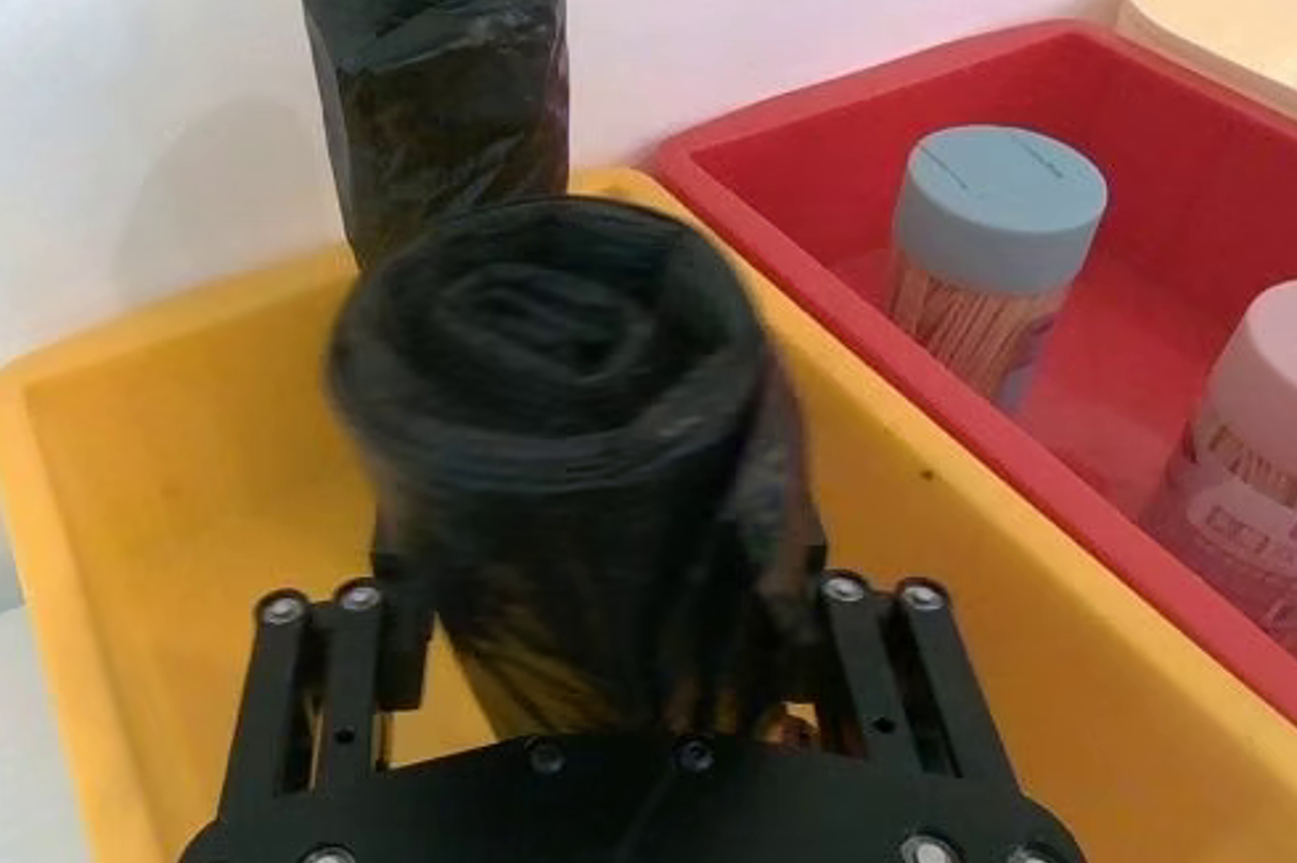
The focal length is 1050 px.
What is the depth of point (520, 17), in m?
0.177
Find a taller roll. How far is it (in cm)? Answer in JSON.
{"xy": [435, 56], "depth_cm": 17.5}
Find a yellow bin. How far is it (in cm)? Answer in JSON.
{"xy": [117, 533], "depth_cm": 26.7}
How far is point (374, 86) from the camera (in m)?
0.179
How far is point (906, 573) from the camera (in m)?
0.224
